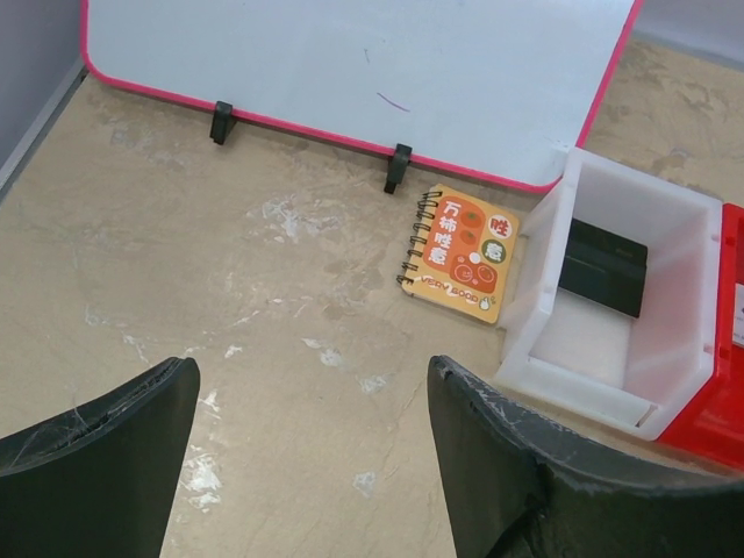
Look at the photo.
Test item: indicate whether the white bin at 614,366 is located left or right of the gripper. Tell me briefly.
With respect to the fingers, the white bin at 614,366 is located on the right.
